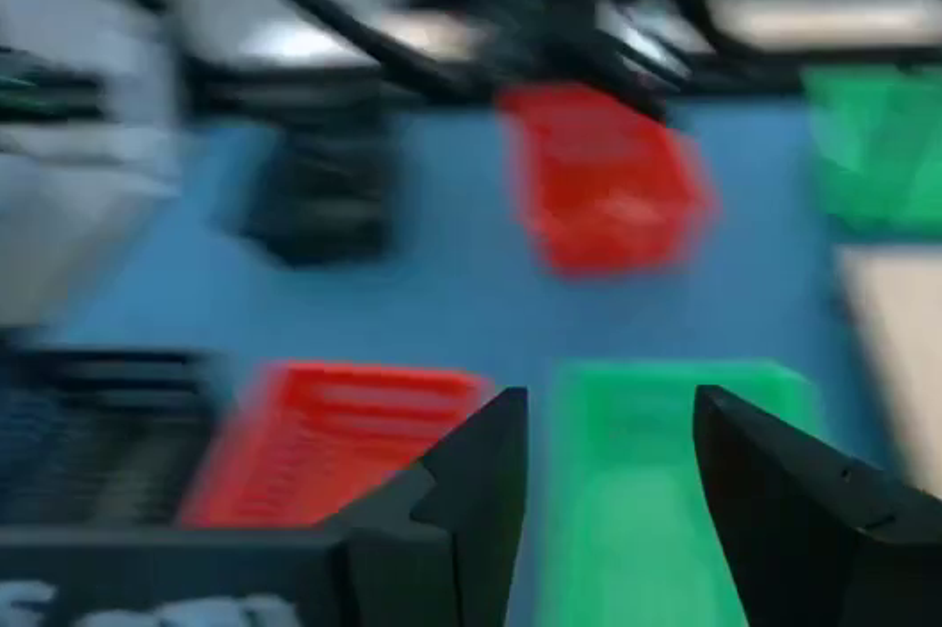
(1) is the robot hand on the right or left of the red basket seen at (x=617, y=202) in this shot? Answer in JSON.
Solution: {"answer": "left"}
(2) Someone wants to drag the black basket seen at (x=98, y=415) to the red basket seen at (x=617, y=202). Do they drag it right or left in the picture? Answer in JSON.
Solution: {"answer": "right"}
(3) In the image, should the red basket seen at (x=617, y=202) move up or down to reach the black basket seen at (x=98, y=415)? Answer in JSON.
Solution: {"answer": "down"}
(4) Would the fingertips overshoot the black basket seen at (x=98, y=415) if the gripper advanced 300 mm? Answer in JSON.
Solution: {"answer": true}
